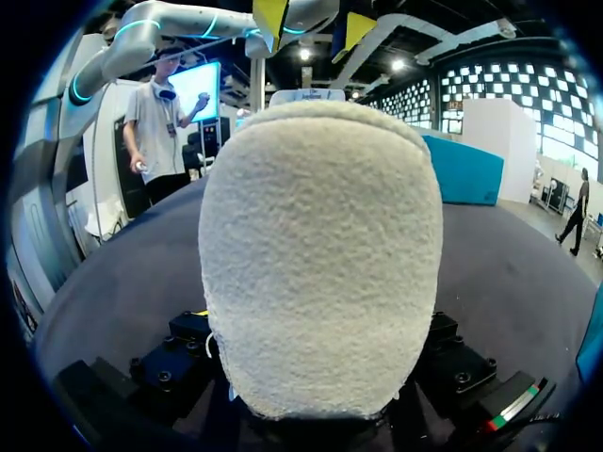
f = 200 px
the spot at x=231, y=82 or the spot at x=376, y=100 nearer to camera
Use a full sentence. From the camera's viewpoint, the closer of the spot at x=231, y=82 and the spot at x=376, y=100 is the spot at x=231, y=82.
How far into the scene is the spot at x=461, y=185, counting from the camera (m)? Use a full sentence. From the viewpoint of this photo, the spot at x=461, y=185 is 0.35 m away.
what is distance of the spot at x=215, y=132 to the camera
(Unit: m) Use a full sentence. The camera sees the spot at x=215, y=132 at a depth of 3.56 m.
Distance, the spot at x=376, y=100 to the spot at x=215, y=132 (m)? Use a full sentence. A straight line from the spot at x=376, y=100 to the spot at x=215, y=132 would be 5.74 m long.
How far are the spot at x=449, y=131 and the spot at x=231, y=82 from each other (m)? Use a full sentence. The Euclidean distance from the spot at x=449, y=131 to the spot at x=231, y=82 measures 7.16 m.
Which sits in front relative to the camera, the spot at x=362, y=370 or the spot at x=455, y=114? Use a full sentence. Between the spot at x=362, y=370 and the spot at x=455, y=114, the one that comes first in depth is the spot at x=362, y=370.
I want to know how far the spot at x=362, y=370 is from the spot at x=455, y=114. (Unit: m) Use a full sentence. From the spot at x=362, y=370 to the spot at x=455, y=114 it is 6.86 m.
Tell me the distance between the camera and the spot at x=449, y=131. (Unit: m) Use a full sentence. The distance from the camera to the spot at x=449, y=131 is 4.57 m.
